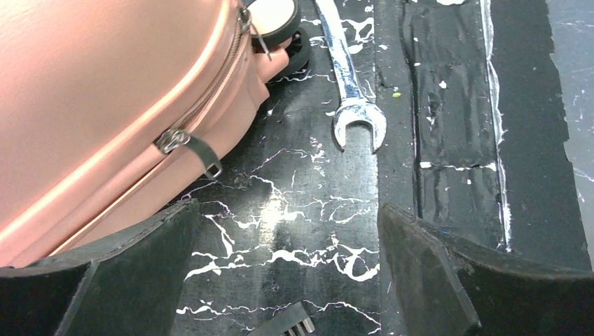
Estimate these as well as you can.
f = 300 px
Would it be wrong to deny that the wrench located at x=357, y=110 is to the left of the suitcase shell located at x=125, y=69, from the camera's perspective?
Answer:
No.
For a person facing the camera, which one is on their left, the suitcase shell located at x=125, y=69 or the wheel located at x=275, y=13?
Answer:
The wheel.
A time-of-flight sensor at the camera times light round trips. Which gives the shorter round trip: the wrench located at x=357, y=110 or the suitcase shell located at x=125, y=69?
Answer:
The suitcase shell.
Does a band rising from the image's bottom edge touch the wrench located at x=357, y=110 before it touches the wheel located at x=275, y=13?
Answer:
Yes.
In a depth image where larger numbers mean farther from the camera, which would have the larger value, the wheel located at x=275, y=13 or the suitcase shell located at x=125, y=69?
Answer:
The wheel.
